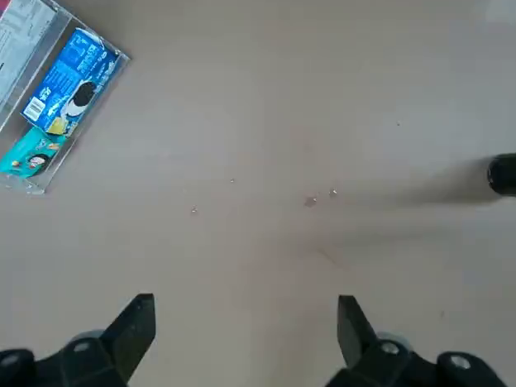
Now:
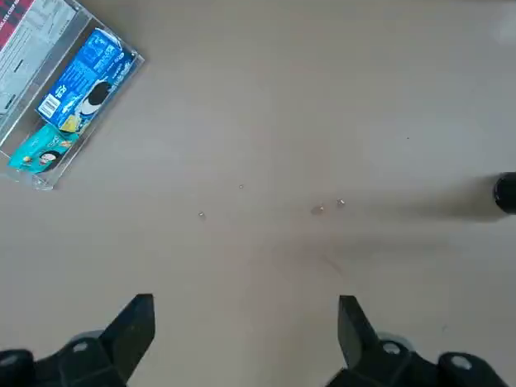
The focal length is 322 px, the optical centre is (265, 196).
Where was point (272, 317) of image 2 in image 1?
[270, 311]
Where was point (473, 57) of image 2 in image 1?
[461, 39]
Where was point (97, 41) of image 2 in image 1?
[79, 41]
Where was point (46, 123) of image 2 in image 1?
[33, 126]
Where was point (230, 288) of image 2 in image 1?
[226, 283]
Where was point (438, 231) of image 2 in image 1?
[433, 217]
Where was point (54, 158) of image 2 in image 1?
[43, 161]
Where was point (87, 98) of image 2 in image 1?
[72, 100]
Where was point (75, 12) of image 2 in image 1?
[54, 13]
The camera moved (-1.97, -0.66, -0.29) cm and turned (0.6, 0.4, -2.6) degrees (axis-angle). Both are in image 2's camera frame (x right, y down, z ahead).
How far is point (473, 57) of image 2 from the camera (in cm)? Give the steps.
Same point in image 1: (461, 39)
Lens distortion: small
Corrected for the turn = (461, 39) rotated by (-0.6, -0.4, 2.6) degrees = (464, 53)
Disparity in x = 464 - 473 = -9 px, too small to triangulate
Depth by eye ~ 61.8 cm
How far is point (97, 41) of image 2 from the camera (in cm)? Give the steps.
Same point in image 1: (79, 41)
Lens distortion: small
Corrected for the turn = (79, 41) rotated by (-0.6, -0.4, 2.6) degrees = (84, 36)
Disparity in x = 84 - 97 = -13 px
Pixels from centre = 84 - 265 = -181 px
Depth = (focal length * move right - pixels from centre * move ahead) / disparity = (322 * (-1.97) - (-181) * (-0.29)) / (-13) = (-634.34 - 52.49) / (-13) = -686.83 / (-13) = 52.8 cm
